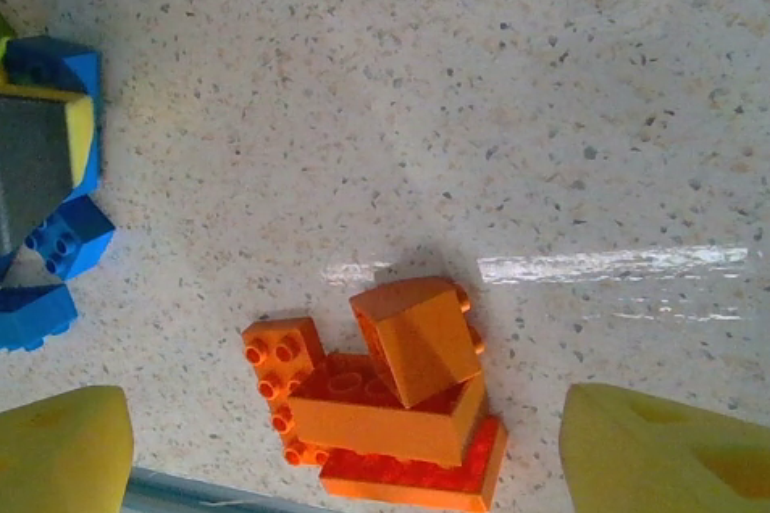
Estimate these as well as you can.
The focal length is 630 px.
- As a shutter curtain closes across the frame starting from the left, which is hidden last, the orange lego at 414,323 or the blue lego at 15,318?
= the orange lego
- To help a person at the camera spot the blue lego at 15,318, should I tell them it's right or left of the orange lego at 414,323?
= left
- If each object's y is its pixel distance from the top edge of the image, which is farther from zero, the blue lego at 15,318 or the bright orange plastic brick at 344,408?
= the bright orange plastic brick
